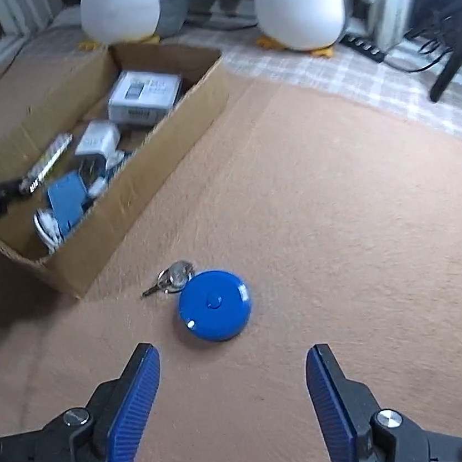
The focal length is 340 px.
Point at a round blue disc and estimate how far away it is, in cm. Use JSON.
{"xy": [216, 302], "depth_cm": 23.0}
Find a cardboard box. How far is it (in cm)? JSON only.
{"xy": [77, 101], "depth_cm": 33.5}
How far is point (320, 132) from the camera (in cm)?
31.7
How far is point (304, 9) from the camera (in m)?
0.324
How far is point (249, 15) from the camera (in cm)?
44.1
